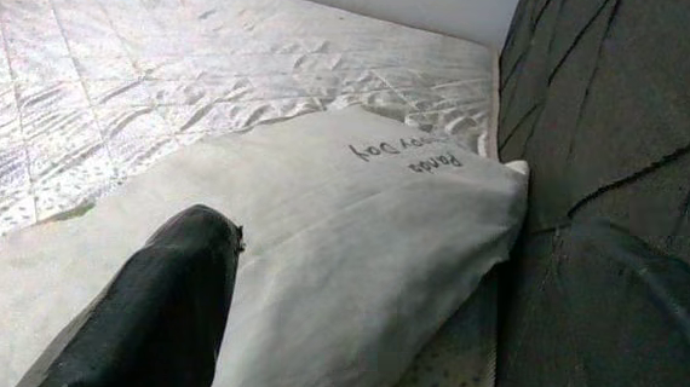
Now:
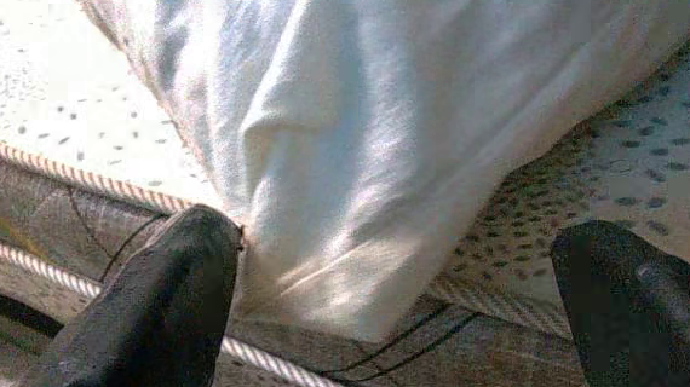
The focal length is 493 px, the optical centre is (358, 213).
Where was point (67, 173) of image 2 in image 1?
out of view
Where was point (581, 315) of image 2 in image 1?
on the gripper
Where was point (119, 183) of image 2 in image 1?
out of view
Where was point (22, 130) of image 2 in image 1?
out of view
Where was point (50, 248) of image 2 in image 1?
out of view
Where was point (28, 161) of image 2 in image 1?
out of view
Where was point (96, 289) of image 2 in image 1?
out of view
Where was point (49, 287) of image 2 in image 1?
out of view
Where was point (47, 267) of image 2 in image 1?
out of view
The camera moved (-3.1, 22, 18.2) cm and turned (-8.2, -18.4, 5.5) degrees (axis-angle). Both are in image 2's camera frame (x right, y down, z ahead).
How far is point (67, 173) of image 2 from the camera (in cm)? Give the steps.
Same point in image 1: out of view, so can't triangulate
Depth: about 25.7 cm
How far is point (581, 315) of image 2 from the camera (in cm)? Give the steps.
Same point in image 1: it moves with the camera, so can't triangulate
Depth: about 9.3 cm
